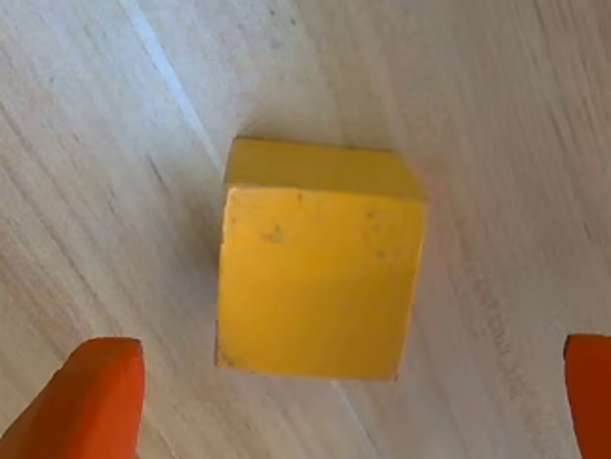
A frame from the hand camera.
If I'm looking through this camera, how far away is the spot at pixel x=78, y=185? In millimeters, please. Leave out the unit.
180
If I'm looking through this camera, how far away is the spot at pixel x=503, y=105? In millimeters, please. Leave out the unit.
175
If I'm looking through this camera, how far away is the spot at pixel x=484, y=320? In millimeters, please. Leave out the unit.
193
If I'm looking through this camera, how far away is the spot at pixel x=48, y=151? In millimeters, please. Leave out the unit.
177
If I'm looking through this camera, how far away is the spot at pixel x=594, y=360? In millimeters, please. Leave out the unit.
136
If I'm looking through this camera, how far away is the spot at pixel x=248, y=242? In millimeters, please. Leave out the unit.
143
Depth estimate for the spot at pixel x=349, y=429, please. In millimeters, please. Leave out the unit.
203
